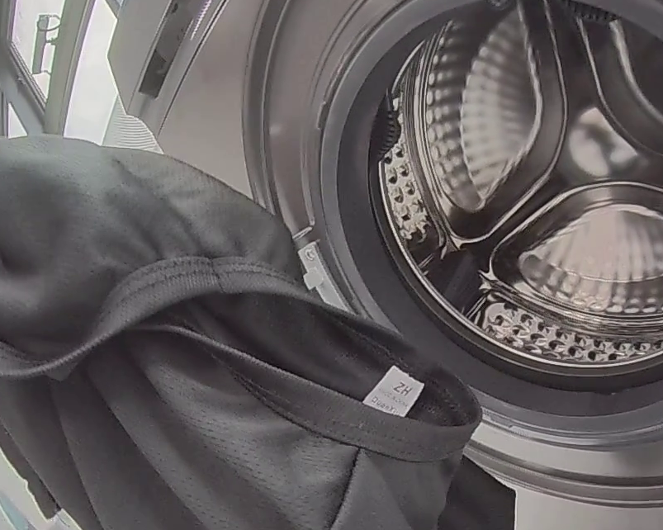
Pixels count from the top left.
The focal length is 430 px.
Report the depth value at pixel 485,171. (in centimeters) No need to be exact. Roughly 56 centimeters.
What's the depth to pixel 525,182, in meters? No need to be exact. About 0.51 meters.
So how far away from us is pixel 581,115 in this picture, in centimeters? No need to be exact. Approximately 43 centimeters.
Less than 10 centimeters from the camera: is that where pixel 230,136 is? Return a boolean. False
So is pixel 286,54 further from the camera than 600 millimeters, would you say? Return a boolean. False
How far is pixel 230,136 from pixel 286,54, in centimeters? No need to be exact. It comes to 9 centimeters.
